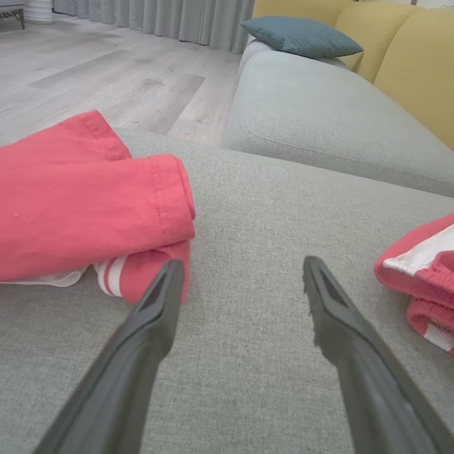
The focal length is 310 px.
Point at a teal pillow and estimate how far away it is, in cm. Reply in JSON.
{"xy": [296, 35], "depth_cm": 144.4}
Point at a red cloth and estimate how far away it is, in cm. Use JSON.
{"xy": [46, 205], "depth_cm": 16.3}
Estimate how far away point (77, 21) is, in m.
2.985
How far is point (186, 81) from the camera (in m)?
2.023
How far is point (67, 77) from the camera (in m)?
1.609
